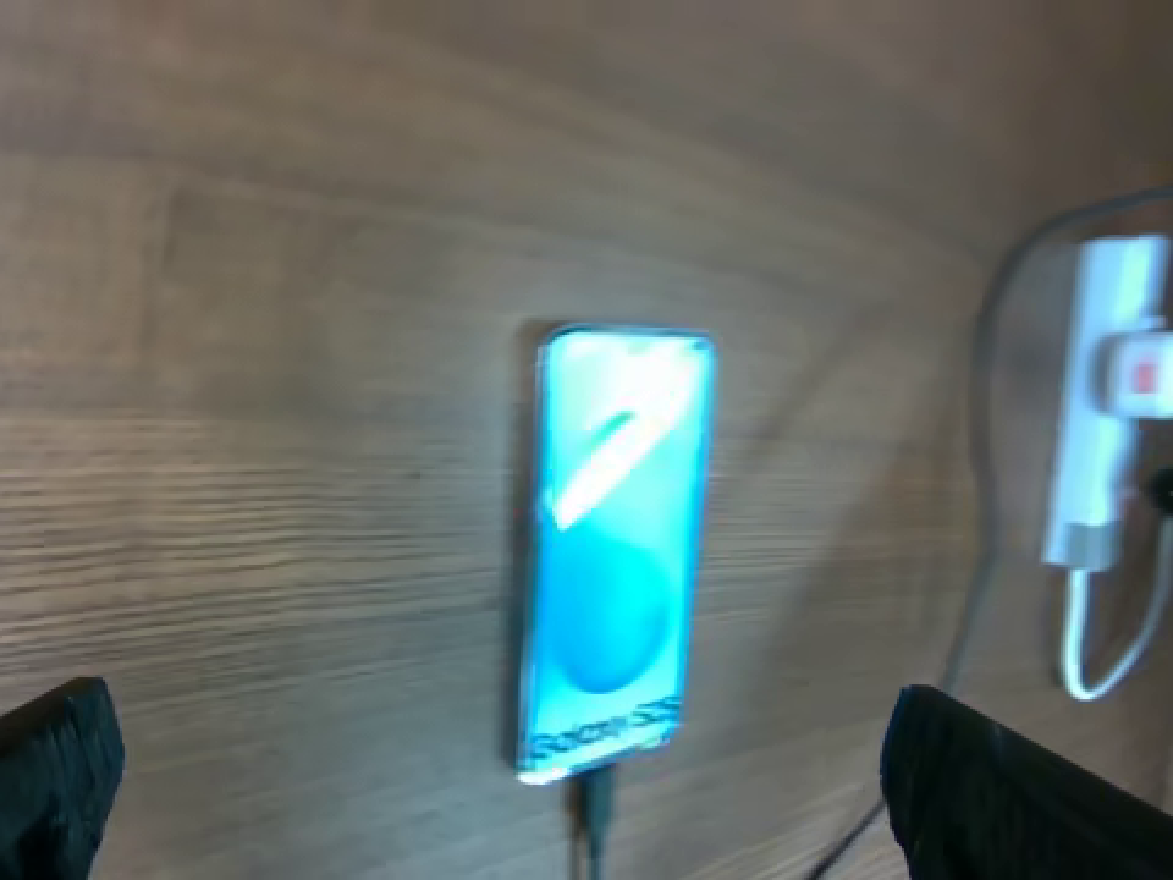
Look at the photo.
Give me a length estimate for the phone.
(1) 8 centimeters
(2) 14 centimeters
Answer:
(2)
